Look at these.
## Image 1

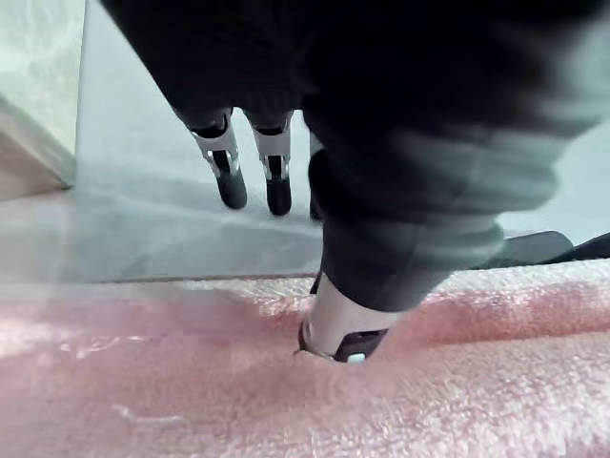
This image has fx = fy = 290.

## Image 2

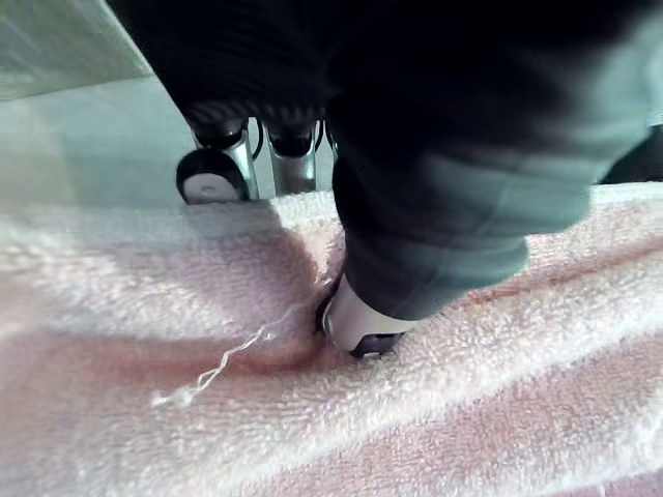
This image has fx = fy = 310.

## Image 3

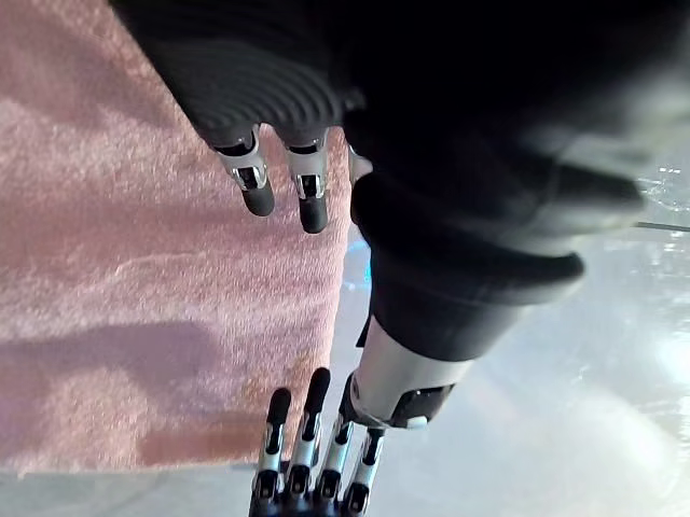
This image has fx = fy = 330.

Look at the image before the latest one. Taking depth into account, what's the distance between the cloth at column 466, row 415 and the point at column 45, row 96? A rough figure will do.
Measured point to point, the cloth at column 466, row 415 and the point at column 45, row 96 are 247 mm apart.
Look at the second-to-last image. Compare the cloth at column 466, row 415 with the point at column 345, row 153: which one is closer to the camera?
Out of the cloth at column 466, row 415 and the point at column 345, row 153, closest to the camera is the point at column 345, row 153.
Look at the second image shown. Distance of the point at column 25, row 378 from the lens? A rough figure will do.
The point at column 25, row 378 has a depth from the camera of 109 mm.
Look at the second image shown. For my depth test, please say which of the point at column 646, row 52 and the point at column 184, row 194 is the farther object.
Between the point at column 646, row 52 and the point at column 184, row 194, the one lying at greater depth is the point at column 184, row 194.
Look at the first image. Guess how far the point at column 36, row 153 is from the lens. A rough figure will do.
Measured from the camera, the point at column 36, row 153 is 135 mm away.
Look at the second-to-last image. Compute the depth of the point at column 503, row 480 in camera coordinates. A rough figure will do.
The camera is separated from the point at column 503, row 480 by 89 mm.
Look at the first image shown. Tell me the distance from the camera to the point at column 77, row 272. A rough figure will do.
The photo places the point at column 77, row 272 at a depth of 134 mm.
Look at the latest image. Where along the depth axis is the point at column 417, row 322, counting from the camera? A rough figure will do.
The photo places the point at column 417, row 322 at a depth of 81 mm.
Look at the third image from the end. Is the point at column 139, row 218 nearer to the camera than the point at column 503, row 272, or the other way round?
Between the point at column 139, row 218 and the point at column 503, row 272, the nearer to the camera turns out to be the point at column 503, row 272.
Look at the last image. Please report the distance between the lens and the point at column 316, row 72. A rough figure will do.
The depth at the point at column 316, row 72 is 73 mm.
